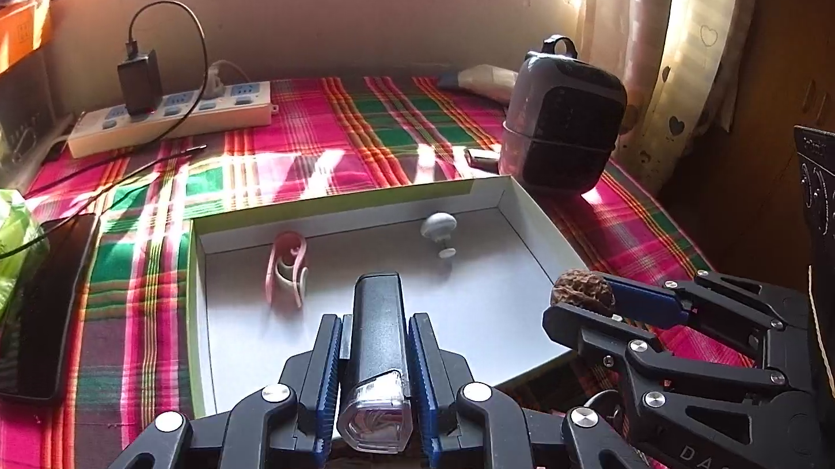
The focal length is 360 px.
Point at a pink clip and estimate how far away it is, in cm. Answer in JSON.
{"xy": [286, 270], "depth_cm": 21.4}
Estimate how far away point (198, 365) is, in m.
0.151
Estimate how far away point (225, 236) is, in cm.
22.2
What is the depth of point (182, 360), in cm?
17.5
